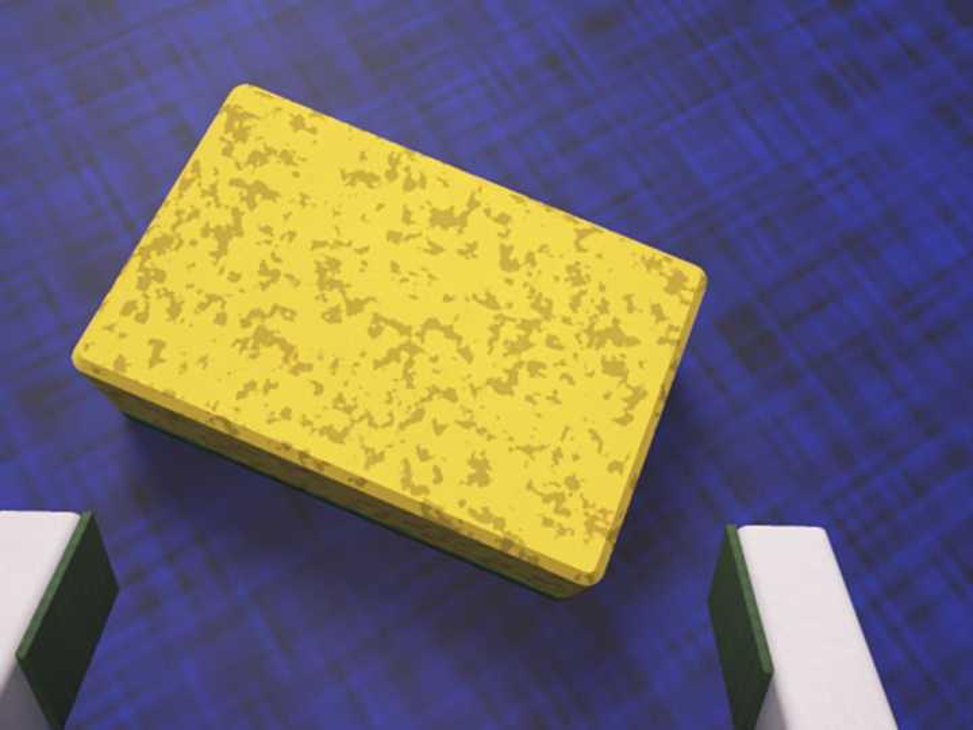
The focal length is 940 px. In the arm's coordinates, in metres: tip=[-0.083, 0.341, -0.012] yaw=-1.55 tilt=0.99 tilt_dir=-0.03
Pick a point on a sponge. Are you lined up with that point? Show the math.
Sponge: at (397, 341)
Where the gripper would land if it went straight down: (408, 597)
Gap right in the picture ≈ -0.004 m
Gap up in the picture ≈ 0.043 m
Picture right, in the arm's axes = (cos(yaw), sin(yaw)) = (cos(-1.55), sin(-1.55)) = (0.021, -1.000)
Picture up, in the arm's axes = (-sin(yaw), cos(yaw)) = (1.000, 0.021)
Move = gap right × picture right + gap up × picture up = -0.004 × (0.021, -1.000) + 0.043 × (1.000, 0.021) = (0.043, 0.005) m
New position = tip + move = (-0.083, 0.341) + (0.043, 0.005) = (-0.040, 0.346) m
Length of the move = √(0.043² + 0.005²) = 0.043 m
Lined up (within 0.02 m)? 0.043 ≥ 0.02, so no
